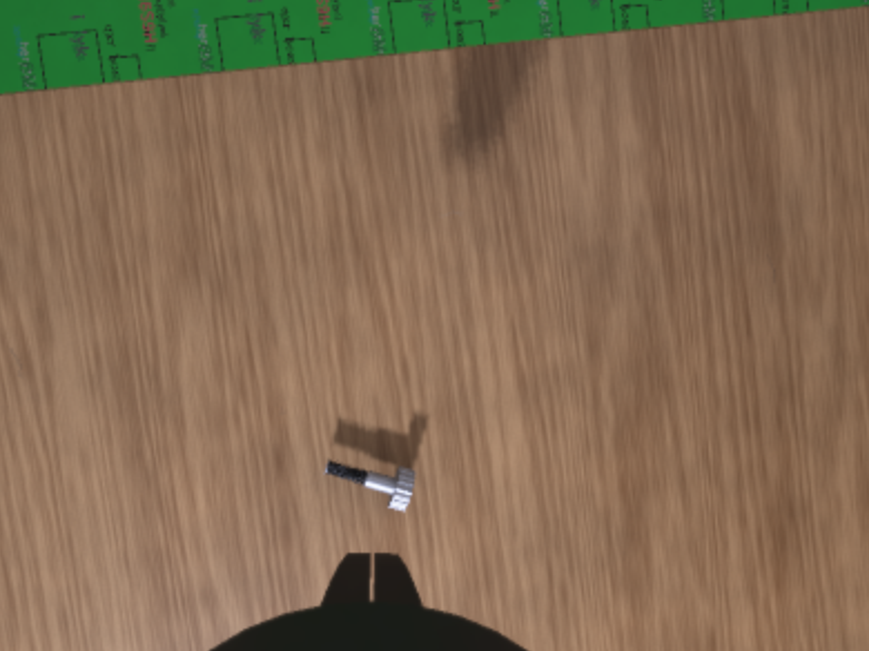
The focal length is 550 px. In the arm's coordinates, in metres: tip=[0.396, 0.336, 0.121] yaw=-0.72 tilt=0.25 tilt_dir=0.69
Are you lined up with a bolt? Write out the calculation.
Bolt: pixel (379, 482)
Spot straight below the gripper: (365, 498)
Offset right in the image ≈ 0.006 m
Offset up in the image ≈ 0.010 m
Image right, in the arm's axes = (cos(yaw), sin(yaw)) = (cos(-0.72), sin(-0.72)) = (0.752, -0.659)
Image up, in the arm's axes = (-sin(yaw), cos(yaw)) = (0.659, 0.752)
Move = offset right × image right + offset up × image up = 0.006 × (0.752, -0.659) + 0.010 × (0.659, 0.752) = (0.011, 0.004) m
New position = tip + move = (0.396, 0.336) + (0.011, 0.004) = (0.407, 0.340) m
Length of the move = √(0.011² + 0.004²) = 0.012 m
Lined up (within 0.02 m)? 0.012 < 0.02, so yes
